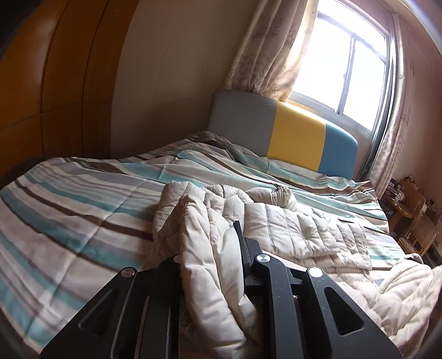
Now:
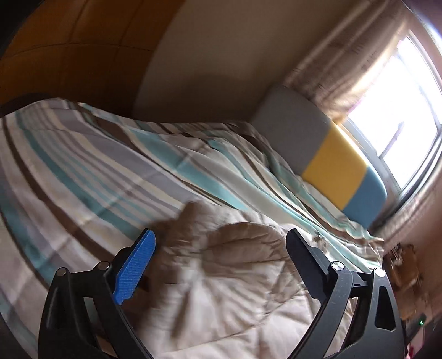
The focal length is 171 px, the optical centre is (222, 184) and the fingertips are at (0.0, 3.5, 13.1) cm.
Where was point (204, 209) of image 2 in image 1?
[174, 184]
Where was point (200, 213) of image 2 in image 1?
[172, 187]
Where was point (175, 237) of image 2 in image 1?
[162, 204]
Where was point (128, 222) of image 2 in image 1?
[134, 209]
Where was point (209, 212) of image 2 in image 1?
[177, 185]
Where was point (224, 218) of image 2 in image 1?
[189, 186]
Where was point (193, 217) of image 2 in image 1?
[169, 190]
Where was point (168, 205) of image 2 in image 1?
[156, 196]
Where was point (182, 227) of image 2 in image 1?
[164, 198]
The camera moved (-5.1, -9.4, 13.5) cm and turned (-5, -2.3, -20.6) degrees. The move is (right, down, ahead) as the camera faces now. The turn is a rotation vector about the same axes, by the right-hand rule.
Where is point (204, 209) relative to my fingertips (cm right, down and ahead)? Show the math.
Match in image 1: (174, 184)
Lens distortion: small
Without the rotation = (174, 184) rotated by (5, 2.3, 20.6) degrees = (187, 154)
Parallax in y = 154 − 209 = -55 px
Pixels from centre = 154 − 184 = -30 px
Depth = (focal length × move down − pixels from centre × move ahead) / parallax = (171 × (-9.4) − (-30) × 13.5) / (-55) = (-1607.4 − (-405)) / (-55) = -1202.4 / (-55) = 21.9 cm
Right of the camera = (x − centre x) × depth / focal length = (204 − 222) × 21.9 / 171 = -2.3 cm
Down from the camera = (y − centre y) × depth / focal length = (209 − 184) × 21.9 / 171 = 3.2 cm
From the fingertips = (right, down, depth) − fingertips = (-2.3, 3.2, 21.9) − (0.0, 3.5, 13.1) = (-2.3, -0.3, 8.8) cm
Between the fingers? no
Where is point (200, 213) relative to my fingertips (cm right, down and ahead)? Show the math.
Match in image 1: (172, 187)
Lens distortion: small
Without the rotation = (172, 187) rotated by (5, 2.3, 20.6) degrees = (184, 156)
Parallax in y = 156 − 213 = -57 px
Pixels from centre = 156 − 184 = -28 px
Depth = (focal length × move down − pixels from centre × move ahead) / parallax = (171 × (-9.4) − (-28) × 13.5) / (-57) = (-1607.4 − (-378)) / (-57) = -1229.4 / (-57) = 21.6 cm
Right of the camera = (x − centre x) × depth / focal length = (200 − 222) × 21.6 / 171 = -2.8 cm
Down from the camera = (y − centre y) × depth / focal length = (213 − 184) × 21.6 / 171 = 3.7 cm
From the fingertips = (right, down, depth) − fingertips = (-2.8, 3.7, 21.6) − (0.0, 3.5, 13.1) = (-2.8, 0.2, 8.5) cm
Between the fingers? no
